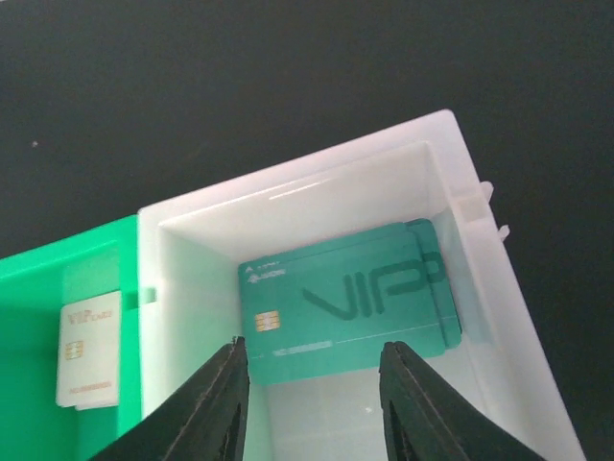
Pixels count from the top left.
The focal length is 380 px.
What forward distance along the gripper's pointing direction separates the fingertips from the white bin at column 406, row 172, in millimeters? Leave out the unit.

57

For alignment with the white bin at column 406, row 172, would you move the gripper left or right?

right

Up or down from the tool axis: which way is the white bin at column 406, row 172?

up

